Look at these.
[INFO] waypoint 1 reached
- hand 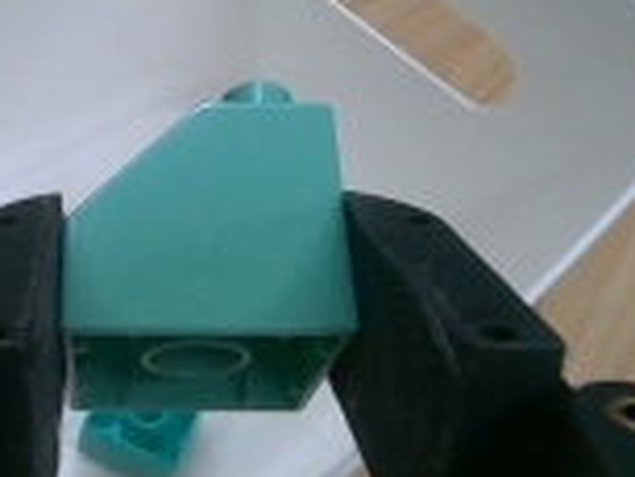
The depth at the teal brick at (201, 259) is 9.7 cm.
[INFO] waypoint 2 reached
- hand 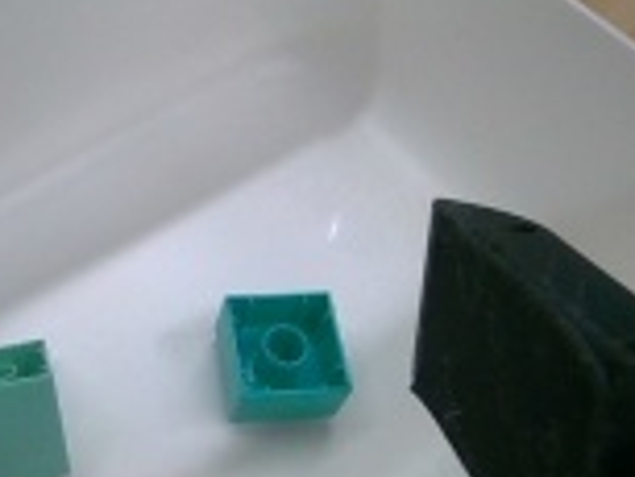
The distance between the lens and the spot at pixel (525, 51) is 28.5 cm.
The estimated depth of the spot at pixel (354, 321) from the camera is 29.3 cm.
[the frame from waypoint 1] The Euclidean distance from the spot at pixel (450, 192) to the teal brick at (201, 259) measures 23.5 cm.
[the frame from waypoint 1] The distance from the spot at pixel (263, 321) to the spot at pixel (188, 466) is 21.2 cm.
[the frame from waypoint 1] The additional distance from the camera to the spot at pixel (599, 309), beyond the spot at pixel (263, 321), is 29.7 cm.
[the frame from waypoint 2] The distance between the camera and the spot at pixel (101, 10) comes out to 26.5 cm.
